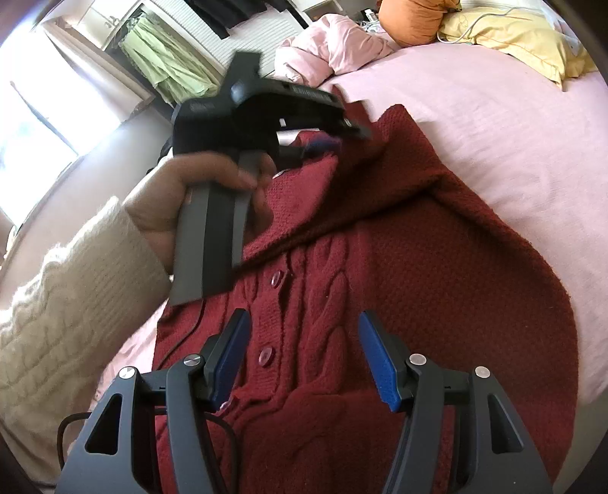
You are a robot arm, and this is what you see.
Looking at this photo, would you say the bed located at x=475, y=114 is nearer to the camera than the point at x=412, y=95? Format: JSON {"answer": true}
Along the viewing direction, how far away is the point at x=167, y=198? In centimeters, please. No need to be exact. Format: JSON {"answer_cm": 11}
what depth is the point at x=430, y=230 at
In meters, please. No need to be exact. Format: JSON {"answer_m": 0.18}
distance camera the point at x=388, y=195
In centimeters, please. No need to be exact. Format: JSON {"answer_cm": 22}
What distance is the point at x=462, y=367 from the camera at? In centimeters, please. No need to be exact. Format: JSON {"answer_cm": 11}
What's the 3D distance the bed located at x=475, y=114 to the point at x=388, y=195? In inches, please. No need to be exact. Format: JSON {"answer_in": 8}
